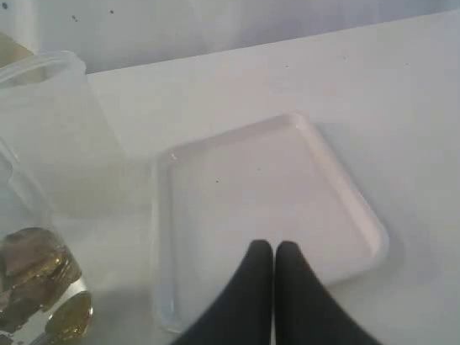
**If I wanted my jaws lined up with the tray at <251, 182>, how far would I slide sideways?**
1.5 centimetres to the left

**Work out whether, in its camera frame, the gripper shifts up or down to point straight at the measuring cup at <38, 305>.**
down

**how much left or right till im lined up with the measuring cup at <38, 305>**
16.0 centimetres to the left

**What forward advance puts the fingertips level with the tray at <251, 182>?**
about 29.6 centimetres

**Please estimate how far the measuring cup at <38, 305> lies ahead of the gripper tips along its pointing axis.**
about 14.1 centimetres

